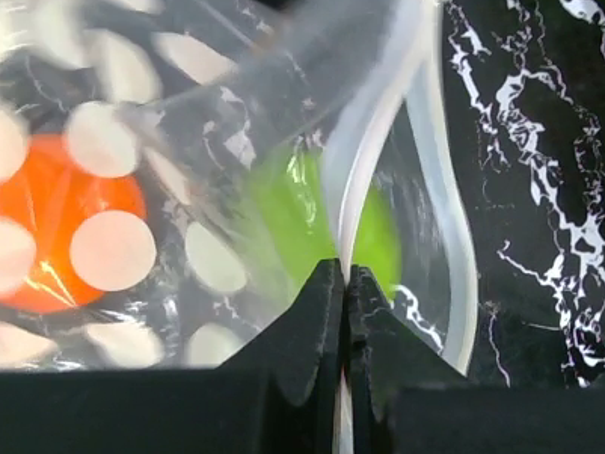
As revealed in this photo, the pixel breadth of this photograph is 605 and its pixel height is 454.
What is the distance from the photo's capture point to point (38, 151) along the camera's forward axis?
26.1 centimetres

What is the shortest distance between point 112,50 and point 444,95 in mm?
189

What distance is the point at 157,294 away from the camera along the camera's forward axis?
0.276m

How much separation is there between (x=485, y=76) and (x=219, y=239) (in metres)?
0.197

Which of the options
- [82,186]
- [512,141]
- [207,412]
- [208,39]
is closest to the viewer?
[207,412]

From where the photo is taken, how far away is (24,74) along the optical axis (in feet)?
0.878

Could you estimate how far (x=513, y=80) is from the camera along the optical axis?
0.359 metres

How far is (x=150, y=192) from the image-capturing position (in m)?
0.273

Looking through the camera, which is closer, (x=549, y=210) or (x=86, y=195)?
(x=86, y=195)

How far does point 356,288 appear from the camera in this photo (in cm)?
11.8

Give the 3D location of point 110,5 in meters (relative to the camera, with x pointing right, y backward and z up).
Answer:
(-0.088, -0.276, 0.103)

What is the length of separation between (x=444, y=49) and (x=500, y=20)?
0.044m

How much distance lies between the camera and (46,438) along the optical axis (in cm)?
3.4

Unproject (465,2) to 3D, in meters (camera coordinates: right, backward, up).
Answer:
(0.100, -0.346, 0.138)

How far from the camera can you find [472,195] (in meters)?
0.359

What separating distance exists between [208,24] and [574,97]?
9.39 inches

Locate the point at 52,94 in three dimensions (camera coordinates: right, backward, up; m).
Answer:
(-0.110, -0.267, 0.059)

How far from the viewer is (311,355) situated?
86 millimetres

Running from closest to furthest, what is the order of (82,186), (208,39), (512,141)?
1. (82,186)
2. (208,39)
3. (512,141)

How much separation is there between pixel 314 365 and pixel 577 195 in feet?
1.153

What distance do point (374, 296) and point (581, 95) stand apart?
326mm

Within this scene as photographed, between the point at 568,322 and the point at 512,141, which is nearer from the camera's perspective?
the point at 512,141
